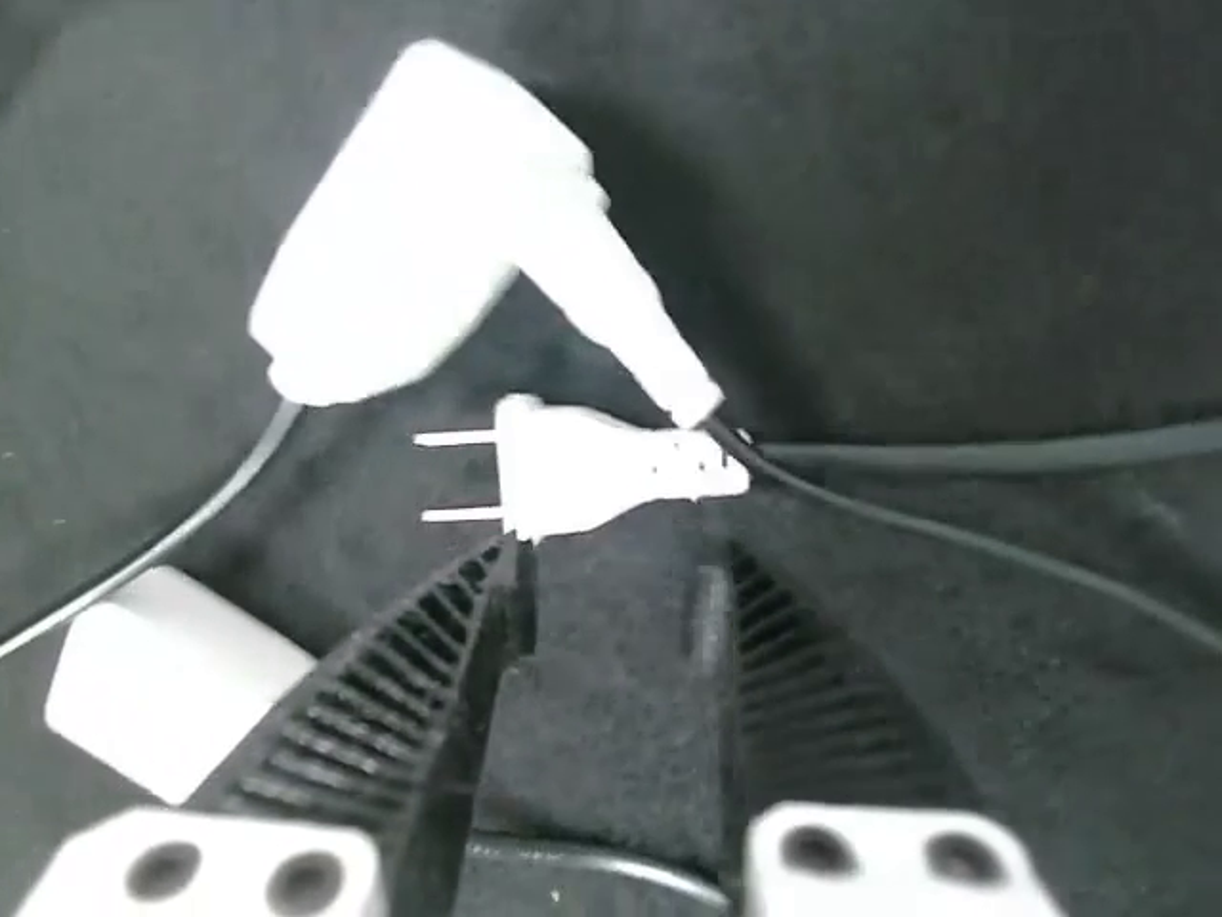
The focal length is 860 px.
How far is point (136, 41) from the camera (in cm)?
14.7
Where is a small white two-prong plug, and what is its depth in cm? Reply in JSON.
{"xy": [575, 469], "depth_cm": 13.7}
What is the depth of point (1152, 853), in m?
0.138
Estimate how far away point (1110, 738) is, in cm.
13.6
